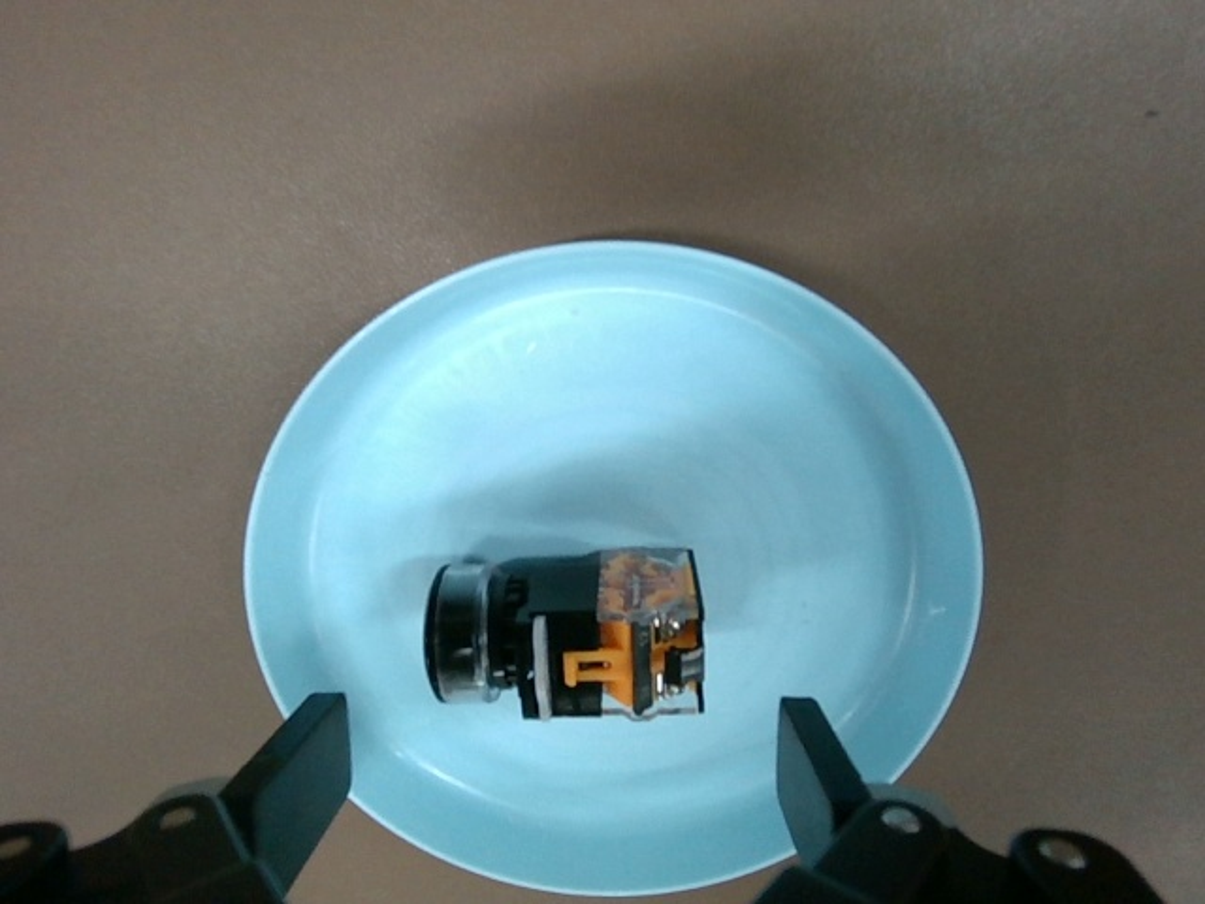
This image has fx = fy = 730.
Determine the vector, in inches, from the camera's origin to the orange switch, with components along x right, y down, z forward.
[-0.3, 1.6, 6.6]
